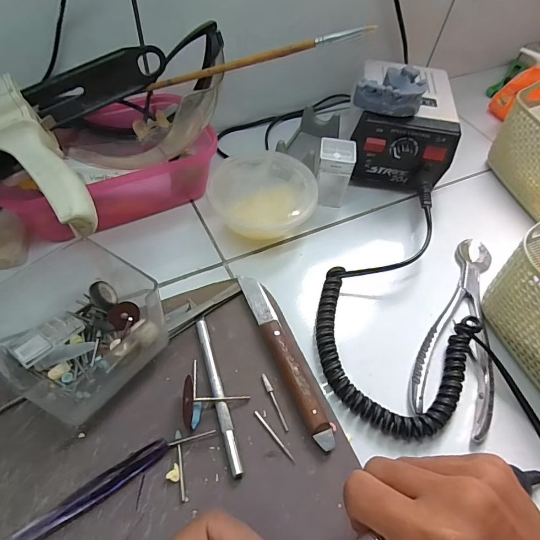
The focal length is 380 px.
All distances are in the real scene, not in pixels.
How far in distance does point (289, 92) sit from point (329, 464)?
459 mm

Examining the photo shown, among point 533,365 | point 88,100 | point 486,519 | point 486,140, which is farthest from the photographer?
point 486,140

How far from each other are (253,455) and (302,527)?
0.051 metres

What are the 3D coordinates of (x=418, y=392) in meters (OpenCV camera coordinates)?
(0.111, 0.092, 0.283)

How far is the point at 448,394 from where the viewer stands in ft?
0.932

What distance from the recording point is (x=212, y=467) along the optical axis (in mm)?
251

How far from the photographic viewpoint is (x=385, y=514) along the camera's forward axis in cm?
17.2

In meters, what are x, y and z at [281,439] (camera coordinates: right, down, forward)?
(0.008, 0.119, 0.264)

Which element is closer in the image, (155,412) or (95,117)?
(155,412)

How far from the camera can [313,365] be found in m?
0.298

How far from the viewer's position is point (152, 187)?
0.353m

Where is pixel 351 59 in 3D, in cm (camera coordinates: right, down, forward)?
(10.9, -28.3, 50.6)

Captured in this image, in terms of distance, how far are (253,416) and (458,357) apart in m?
0.169

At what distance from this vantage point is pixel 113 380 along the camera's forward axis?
26.1 cm

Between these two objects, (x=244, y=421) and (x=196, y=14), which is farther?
(x=196, y=14)

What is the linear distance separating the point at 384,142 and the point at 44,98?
30.3 cm

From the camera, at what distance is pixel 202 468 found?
0.820 feet

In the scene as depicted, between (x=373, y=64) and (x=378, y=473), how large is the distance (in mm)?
416

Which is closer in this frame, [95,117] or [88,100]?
[88,100]

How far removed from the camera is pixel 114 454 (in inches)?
9.90

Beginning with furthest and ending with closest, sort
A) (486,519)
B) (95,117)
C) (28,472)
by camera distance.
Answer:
(95,117) → (28,472) → (486,519)

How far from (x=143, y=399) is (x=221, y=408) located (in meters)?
0.058

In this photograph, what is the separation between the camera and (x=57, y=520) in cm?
22.4
